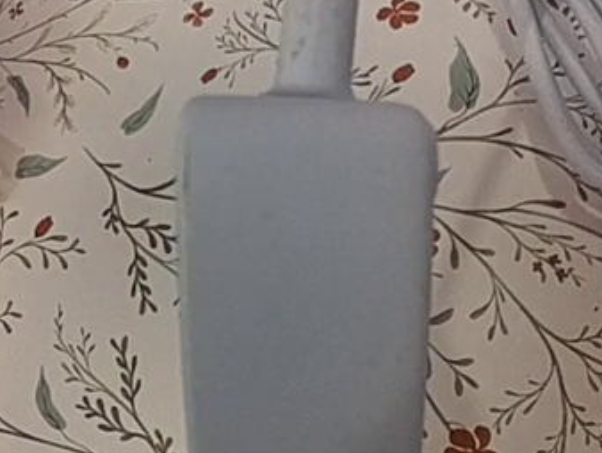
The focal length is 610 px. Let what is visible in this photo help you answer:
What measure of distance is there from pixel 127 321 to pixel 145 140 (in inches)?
3.07

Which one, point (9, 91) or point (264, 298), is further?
point (9, 91)

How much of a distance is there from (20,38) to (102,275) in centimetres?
15.7

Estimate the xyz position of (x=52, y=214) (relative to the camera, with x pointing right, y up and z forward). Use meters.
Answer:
(-0.112, 0.005, 0.259)

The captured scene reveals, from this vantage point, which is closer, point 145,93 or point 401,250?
point 401,250

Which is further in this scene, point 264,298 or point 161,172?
point 161,172

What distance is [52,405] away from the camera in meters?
0.23

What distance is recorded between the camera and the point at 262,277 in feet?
0.20

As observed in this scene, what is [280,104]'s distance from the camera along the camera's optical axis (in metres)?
0.06

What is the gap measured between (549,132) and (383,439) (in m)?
0.17

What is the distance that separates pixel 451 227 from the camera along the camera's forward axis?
206mm

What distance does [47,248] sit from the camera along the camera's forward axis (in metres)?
0.25

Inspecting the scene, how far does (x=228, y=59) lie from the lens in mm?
253

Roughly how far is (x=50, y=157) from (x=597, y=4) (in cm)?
23.6

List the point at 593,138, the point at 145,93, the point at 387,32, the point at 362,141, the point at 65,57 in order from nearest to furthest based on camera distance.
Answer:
the point at 362,141 < the point at 593,138 < the point at 387,32 < the point at 145,93 < the point at 65,57

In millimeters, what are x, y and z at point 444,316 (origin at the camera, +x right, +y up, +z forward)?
(48, -30, 198)

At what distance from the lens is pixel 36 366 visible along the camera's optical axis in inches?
9.43

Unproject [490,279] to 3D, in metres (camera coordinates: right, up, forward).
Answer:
(0.064, -0.018, 0.197)

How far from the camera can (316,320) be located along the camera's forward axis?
0.06 m

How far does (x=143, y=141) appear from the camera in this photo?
254 mm

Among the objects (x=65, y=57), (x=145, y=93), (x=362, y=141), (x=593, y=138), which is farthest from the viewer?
(x=65, y=57)

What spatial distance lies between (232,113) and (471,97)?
0.17m

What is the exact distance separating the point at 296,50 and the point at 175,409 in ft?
0.58
